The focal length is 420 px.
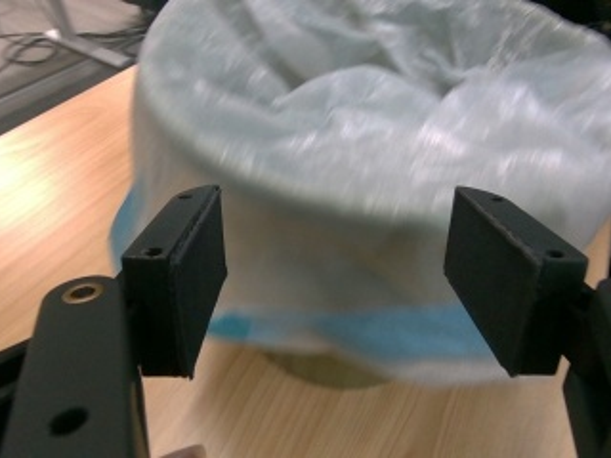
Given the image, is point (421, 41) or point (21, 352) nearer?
point (21, 352)

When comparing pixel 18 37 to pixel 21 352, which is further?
pixel 18 37

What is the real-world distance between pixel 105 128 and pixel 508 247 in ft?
1.585

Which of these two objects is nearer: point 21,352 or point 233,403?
point 21,352

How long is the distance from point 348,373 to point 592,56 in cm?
22.9

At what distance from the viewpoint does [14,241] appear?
35.9cm

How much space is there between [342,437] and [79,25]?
2.355m

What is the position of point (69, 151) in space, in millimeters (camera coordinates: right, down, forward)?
(-249, -82, 440)

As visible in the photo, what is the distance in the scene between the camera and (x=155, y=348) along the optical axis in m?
0.080

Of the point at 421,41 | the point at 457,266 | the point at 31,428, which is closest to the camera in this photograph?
the point at 31,428

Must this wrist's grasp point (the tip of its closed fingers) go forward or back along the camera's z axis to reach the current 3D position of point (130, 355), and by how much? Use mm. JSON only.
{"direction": "back", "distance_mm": 46}

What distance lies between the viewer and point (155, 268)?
0.075m

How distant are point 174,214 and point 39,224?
35.0cm

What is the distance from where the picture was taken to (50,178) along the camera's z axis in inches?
16.19

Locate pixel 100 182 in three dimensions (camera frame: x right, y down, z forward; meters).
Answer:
(-0.202, -0.046, 0.411)

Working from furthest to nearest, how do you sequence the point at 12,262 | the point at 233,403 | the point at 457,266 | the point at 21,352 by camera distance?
the point at 12,262 → the point at 233,403 → the point at 457,266 → the point at 21,352

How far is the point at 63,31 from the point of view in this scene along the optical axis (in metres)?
1.830

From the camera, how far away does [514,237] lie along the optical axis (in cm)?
8.2

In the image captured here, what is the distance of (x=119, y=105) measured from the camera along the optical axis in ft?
1.643

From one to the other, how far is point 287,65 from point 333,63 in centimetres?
2.7

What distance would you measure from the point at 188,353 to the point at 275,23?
20.2 cm

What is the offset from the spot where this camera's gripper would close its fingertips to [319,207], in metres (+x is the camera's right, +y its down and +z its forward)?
(-0.002, -0.002, 0.024)

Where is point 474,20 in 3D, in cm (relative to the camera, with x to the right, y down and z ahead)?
(9.3, -11.5, 22.5)

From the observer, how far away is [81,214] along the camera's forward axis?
14.99 inches

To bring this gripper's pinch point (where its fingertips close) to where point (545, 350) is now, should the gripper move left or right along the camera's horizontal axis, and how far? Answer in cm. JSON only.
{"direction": "right", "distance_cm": 4.1}

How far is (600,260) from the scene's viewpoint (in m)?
0.353

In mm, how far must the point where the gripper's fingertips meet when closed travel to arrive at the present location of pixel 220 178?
49
